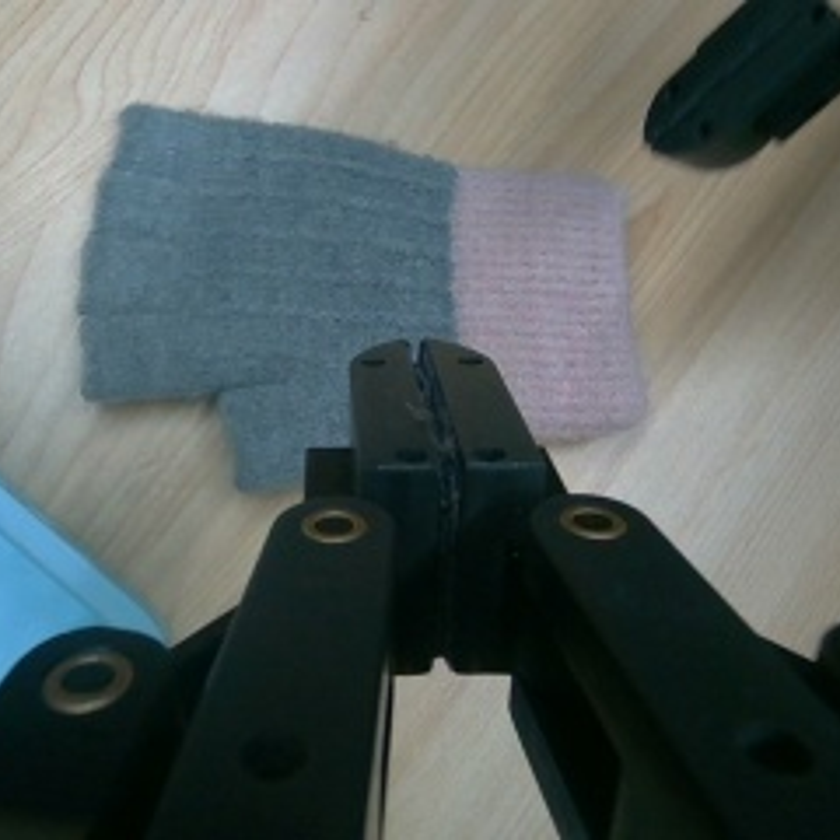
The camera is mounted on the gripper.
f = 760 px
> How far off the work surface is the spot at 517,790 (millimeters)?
0 millimetres.
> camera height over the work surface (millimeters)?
212 millimetres.
